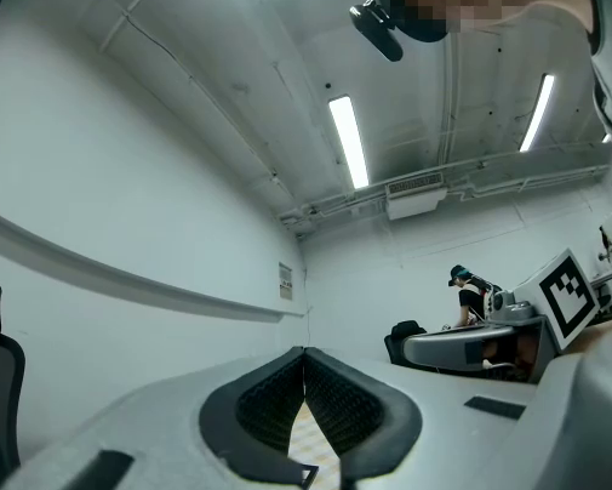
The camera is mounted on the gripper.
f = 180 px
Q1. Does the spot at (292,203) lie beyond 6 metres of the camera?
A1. no

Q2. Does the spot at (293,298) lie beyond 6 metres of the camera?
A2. no

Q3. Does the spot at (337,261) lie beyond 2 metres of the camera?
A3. yes

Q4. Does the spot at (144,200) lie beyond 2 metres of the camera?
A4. no

